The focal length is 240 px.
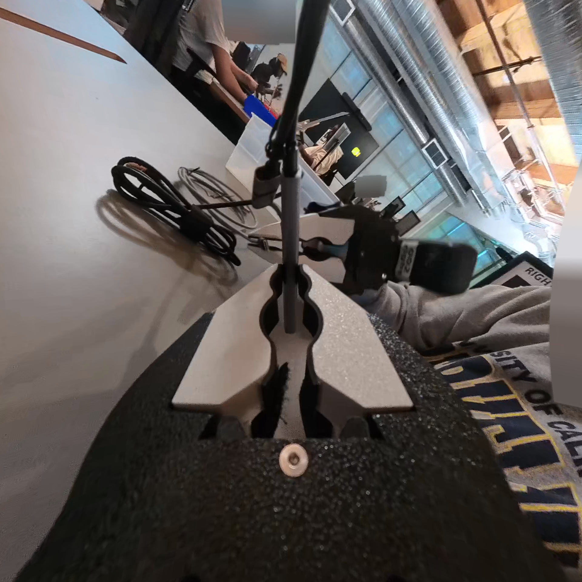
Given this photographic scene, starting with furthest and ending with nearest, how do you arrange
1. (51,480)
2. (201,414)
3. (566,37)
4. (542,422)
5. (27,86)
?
(566,37)
(542,422)
(27,86)
(51,480)
(201,414)

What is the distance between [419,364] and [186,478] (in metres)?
0.07

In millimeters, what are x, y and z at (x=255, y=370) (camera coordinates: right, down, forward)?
(-10, 24, 73)

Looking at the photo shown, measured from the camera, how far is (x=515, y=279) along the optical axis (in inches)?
32.63

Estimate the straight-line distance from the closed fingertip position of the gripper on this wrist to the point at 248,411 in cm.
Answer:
9.7

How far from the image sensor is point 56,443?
93 millimetres

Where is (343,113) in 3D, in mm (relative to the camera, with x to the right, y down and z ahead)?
(407, -1365, 1878)

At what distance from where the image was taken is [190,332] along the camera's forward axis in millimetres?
86

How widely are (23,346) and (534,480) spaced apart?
368mm

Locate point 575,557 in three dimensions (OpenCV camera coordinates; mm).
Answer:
(203, 190, 174)

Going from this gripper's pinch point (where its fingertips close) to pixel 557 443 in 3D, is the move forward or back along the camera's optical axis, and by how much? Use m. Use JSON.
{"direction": "forward", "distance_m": 0.069}

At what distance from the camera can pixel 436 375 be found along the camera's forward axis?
72mm

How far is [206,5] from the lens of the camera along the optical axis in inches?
55.44

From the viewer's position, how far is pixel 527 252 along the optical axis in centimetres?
82.0

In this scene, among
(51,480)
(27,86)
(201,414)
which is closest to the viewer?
(201,414)

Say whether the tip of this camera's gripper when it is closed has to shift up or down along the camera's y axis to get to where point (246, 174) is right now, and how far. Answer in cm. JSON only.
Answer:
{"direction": "up", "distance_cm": 20.6}

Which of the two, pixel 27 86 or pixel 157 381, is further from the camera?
pixel 27 86

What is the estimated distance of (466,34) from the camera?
358.2 cm

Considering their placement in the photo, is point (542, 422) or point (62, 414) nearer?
point (62, 414)

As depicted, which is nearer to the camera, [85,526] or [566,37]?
[85,526]

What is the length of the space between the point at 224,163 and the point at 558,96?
335.9 centimetres

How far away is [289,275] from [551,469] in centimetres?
28.7

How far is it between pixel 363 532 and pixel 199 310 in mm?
172

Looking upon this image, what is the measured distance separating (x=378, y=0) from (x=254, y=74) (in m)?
2.64

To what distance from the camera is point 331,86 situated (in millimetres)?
4831

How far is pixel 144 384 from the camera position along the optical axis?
0.225 ft

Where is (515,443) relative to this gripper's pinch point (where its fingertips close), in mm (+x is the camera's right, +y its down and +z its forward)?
(215, 162, 82)
